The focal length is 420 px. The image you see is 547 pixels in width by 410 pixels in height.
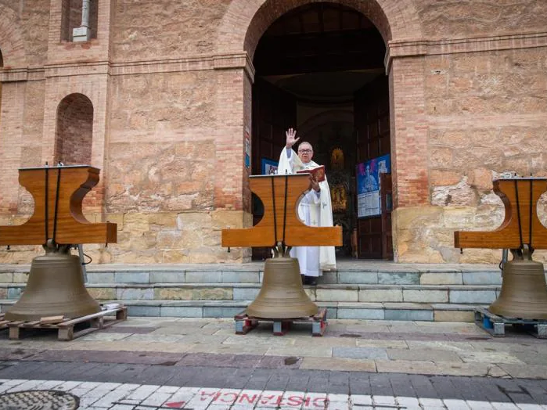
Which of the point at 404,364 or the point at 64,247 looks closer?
the point at 404,364

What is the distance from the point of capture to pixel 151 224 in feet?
28.3

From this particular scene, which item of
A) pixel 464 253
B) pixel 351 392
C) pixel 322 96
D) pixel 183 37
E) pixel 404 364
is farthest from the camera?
pixel 322 96

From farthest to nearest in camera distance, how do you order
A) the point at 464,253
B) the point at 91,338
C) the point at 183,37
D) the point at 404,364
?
the point at 183,37 → the point at 464,253 → the point at 91,338 → the point at 404,364

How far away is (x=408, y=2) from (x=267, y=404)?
8263mm

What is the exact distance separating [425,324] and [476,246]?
115cm

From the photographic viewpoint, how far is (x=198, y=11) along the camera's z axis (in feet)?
29.5

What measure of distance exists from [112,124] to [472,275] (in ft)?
24.8

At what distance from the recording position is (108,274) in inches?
260

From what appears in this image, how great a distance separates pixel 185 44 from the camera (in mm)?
8963

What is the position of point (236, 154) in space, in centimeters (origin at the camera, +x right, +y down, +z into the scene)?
(-75, -103, 844)

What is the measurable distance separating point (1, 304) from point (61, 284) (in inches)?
73.3

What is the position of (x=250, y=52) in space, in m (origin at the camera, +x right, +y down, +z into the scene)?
(-0.52, -3.39, 9.21)

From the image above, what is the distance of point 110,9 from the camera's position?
9.17 meters

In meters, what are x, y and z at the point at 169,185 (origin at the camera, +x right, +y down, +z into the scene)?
(-2.18, -0.42, 8.70)

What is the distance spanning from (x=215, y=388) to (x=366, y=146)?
30.5 ft

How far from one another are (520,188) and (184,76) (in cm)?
678

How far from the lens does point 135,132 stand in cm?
891

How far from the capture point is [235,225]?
27.0 feet

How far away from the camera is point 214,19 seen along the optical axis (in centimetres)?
890

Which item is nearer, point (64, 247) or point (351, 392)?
point (351, 392)

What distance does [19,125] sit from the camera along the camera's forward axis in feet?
30.3

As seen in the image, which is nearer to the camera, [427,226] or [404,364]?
[404,364]
